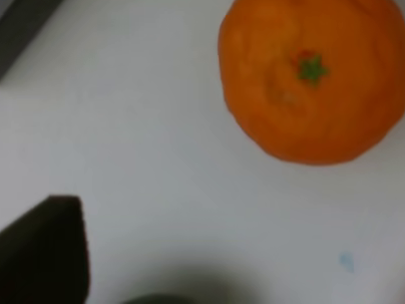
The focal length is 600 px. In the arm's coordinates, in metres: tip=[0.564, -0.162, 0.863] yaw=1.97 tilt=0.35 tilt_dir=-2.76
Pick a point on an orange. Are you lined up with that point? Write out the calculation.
Orange: pixel (317, 62)
Where the gripper would land: (300, 152)
Offset right in the image ≈ 0.004 m
Offset up in the image ≈ 0.029 m
Image right, in the arm's axes = (cos(yaw), sin(yaw)) = (cos(1.97), sin(1.97)) = (-0.389, 0.921)
Image up, in the arm's axes = (-sin(yaw), cos(yaw)) = (-0.921, -0.389)
Move = offset right · image right + offset up · image up = 0.004 · (-0.389, 0.921) + 0.029 · (-0.921, -0.389) = (-0.028, -0.008) m
Target = tip + move = (0.564, -0.162) + (-0.028, -0.008) = (0.536, -0.170) m
Distance to move = √((-0.028)² + (-0.008)²) = 0.029 m
Lined up (within 0.02 m)? 0.029 ≥ 0.02, so no
